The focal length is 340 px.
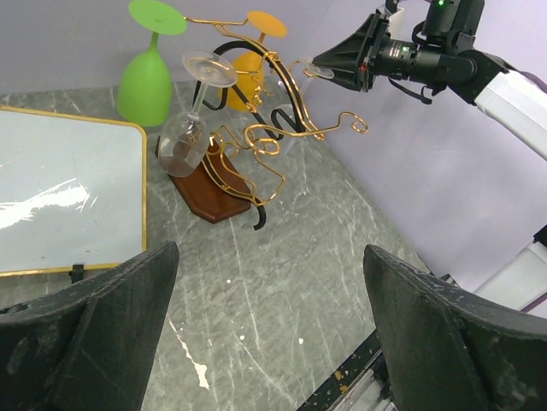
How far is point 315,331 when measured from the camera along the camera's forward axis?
59.1 centimetres

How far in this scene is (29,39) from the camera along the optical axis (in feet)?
1.765

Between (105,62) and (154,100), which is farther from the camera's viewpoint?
(105,62)

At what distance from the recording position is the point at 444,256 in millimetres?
834

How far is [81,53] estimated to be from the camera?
0.606 m

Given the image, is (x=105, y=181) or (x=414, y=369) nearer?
(x=414, y=369)

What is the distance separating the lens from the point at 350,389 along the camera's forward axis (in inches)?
22.29

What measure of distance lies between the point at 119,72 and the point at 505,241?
0.897 metres

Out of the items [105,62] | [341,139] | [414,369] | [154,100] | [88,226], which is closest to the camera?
[414,369]

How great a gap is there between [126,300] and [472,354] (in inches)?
3.46

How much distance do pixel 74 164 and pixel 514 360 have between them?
0.511 meters

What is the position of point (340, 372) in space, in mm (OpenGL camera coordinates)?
(118, -286, -578)

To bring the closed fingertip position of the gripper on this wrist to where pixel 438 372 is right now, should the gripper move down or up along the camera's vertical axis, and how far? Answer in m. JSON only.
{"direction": "down", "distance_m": 0.021}

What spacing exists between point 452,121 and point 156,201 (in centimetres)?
64.0

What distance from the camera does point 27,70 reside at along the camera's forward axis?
575mm

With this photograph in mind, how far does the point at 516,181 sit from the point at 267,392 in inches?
24.76

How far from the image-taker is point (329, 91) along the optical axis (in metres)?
0.930

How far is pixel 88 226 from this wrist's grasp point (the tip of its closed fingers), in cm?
40.4

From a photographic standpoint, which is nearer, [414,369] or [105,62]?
[414,369]

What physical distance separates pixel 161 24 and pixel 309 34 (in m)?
0.571

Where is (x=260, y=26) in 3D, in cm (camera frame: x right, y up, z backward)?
(-2.1, 30.7, -56.2)

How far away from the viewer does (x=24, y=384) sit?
0.061 m

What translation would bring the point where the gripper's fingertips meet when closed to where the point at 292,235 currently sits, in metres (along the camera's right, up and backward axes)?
(0.040, -0.039, -0.541)

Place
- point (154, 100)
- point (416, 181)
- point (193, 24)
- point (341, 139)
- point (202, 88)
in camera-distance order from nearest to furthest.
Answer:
point (202, 88) < point (154, 100) < point (193, 24) < point (416, 181) < point (341, 139)

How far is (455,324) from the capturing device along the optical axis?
0.250ft

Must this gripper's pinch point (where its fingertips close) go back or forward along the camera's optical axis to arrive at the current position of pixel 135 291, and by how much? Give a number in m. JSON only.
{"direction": "back", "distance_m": 0.048}

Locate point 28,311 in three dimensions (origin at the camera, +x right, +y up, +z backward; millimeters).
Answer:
(-51, -22, -70)
